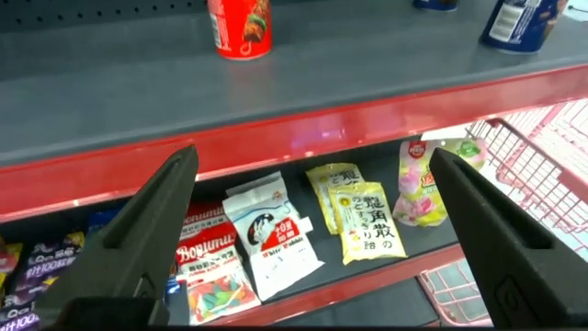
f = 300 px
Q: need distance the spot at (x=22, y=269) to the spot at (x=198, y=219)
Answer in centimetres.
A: The real-world distance between the spot at (x=22, y=269) and the spot at (x=198, y=219) is approximately 34.9 cm.
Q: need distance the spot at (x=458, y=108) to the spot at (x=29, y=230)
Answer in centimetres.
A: The real-world distance between the spot at (x=458, y=108) and the spot at (x=29, y=230) is approximately 82.6 cm.
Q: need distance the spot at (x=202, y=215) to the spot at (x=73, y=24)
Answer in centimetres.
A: The real-world distance between the spot at (x=202, y=215) and the spot at (x=73, y=24) is approximately 40.6 cm.
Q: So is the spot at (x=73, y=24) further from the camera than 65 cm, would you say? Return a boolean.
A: False
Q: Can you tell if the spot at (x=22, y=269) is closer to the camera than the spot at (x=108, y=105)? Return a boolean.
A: False
